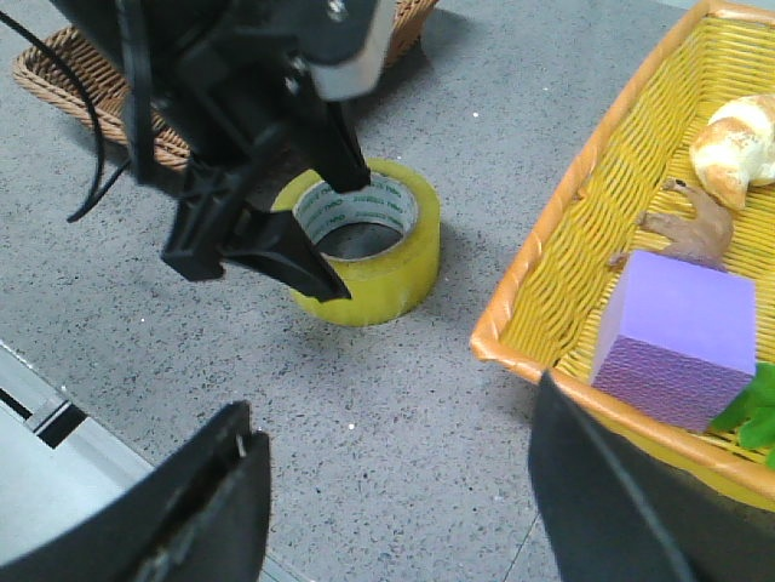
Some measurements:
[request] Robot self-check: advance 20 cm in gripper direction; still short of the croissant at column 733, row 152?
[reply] yes
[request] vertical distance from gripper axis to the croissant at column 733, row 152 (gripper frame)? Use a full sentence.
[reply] In the gripper frame, the vertical correction needed to align with the croissant at column 733, row 152 is 0.8 cm up.
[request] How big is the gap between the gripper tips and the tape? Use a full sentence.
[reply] The tape is located 24.4 cm from the end effector's fingertips.
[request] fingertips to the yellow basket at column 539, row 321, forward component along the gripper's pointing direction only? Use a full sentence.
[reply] To be level with the yellow basket at column 539, row 321, the gripper must still advance 19.8 cm.
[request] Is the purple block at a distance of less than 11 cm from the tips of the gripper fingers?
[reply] no
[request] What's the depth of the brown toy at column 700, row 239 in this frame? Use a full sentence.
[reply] From where the picture was taken, the brown toy at column 700, row 239 is about 36.2 cm away.
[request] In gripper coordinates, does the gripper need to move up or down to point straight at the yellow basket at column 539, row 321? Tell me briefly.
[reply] You'd move down.
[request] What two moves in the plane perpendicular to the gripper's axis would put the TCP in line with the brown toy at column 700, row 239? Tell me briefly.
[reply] Move 18.6 cm right and 3.5 cm down.
